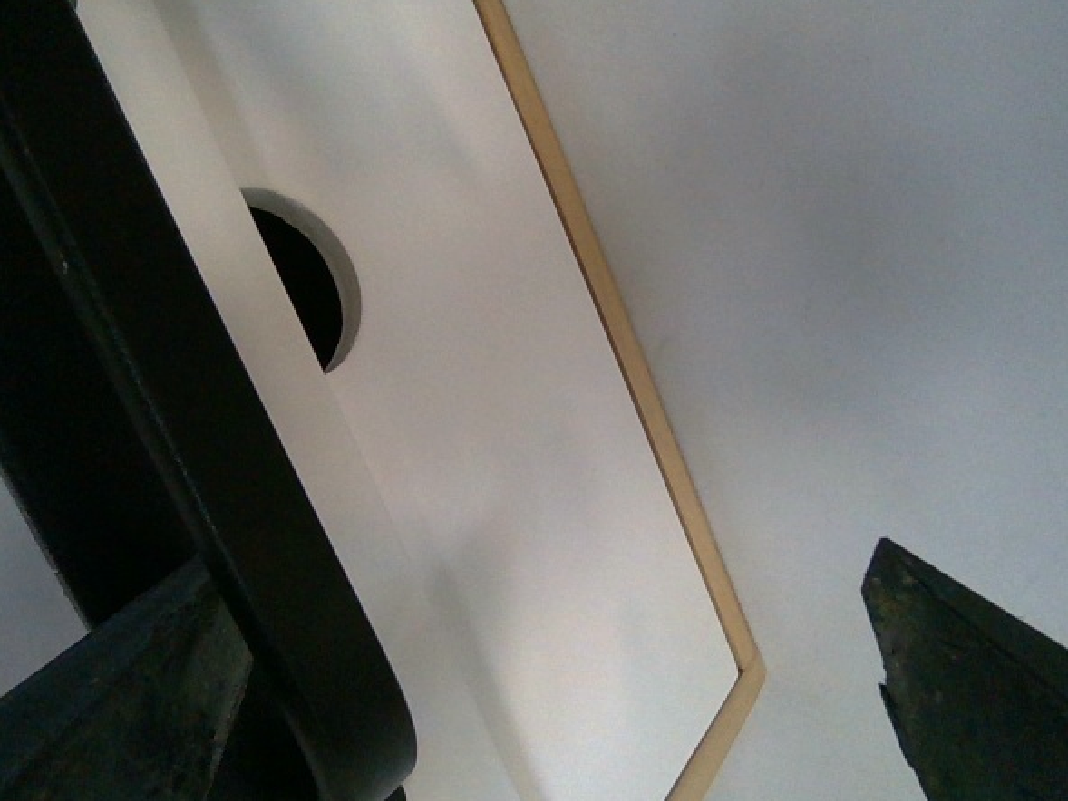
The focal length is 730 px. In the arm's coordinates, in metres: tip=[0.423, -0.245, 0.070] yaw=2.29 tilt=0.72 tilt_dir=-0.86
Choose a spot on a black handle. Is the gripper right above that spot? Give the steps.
Black handle: pixel (185, 428)
Where the gripper would land: (851, 322)
Error right in the picture ≈ -0.030 m
Error up in the picture ≈ 0.025 m, ignoring height (the point only appears below the landing spot because of the viewpoint)
Picture right, in the arm's axes = (cos(yaw), sin(yaw)) = (cos(2.29), sin(2.29)) = (-0.659, 0.752)
Picture up, in the arm's axes = (-sin(yaw), cos(yaw)) = (-0.752, -0.659)
Move = error right × picture right + error up × picture up = -0.030 × (-0.659, 0.752) + 0.025 × (-0.752, -0.659) = (0.001, -0.039) m
New position = tip + move = (0.423, -0.245) + (0.001, -0.039) = (0.424, -0.284) m
Distance to move = √(0.001² + (-0.039)²) = 0.039 m
Lined up (within 0.02 m)? 0.039 ≥ 0.02, so no
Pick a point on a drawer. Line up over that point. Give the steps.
Drawer: pixel (510, 390)
Where the gripper would land: (851, 322)
Error right in the picture ≈ -0.058 m
Error up in the picture ≈ -0.016 m
Picture right, in the arm's axes = (cos(yaw), sin(yaw)) = (cos(2.29), sin(2.29)) = (-0.659, 0.752)
Picture up, in the arm's axes = (-sin(yaw), cos(yaw)) = (-0.752, -0.659)
Move = error right × picture right + error up × picture up = -0.058 × (-0.659, 0.752) + (-0.016) × (-0.752, -0.659) = (0.050, -0.033) m
New position = tip + move = (0.423, -0.245) + (0.050, -0.033) = (0.473, -0.278) m
Distance to move = √(0.050² + (-0.033)²) = 0.060 m
Lined up before moving (within 0.02 m)? 0.060 ≥ 0.02, so no
